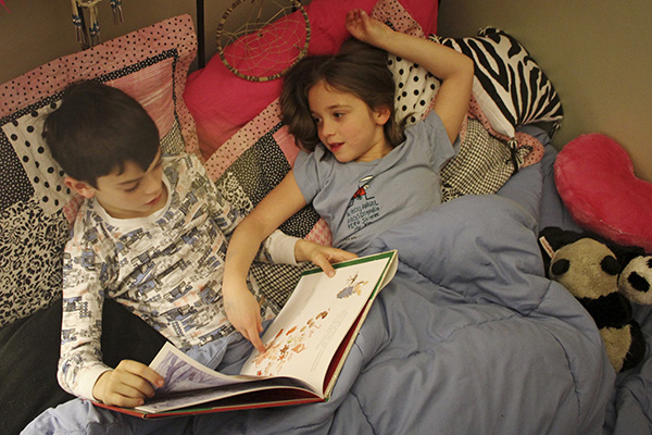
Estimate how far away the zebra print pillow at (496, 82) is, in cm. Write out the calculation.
Edge pixels: (429, 38), (559, 128)
Actual span ≈ 40.3 cm
Span in pixels = √((559 - 429)² + (128 - 38)²) = 158 px
Focal length ≈ 520 px
Depth = focal length · actual span / span in pixels = 520 · 40.3 / 158 = 132.6 cm
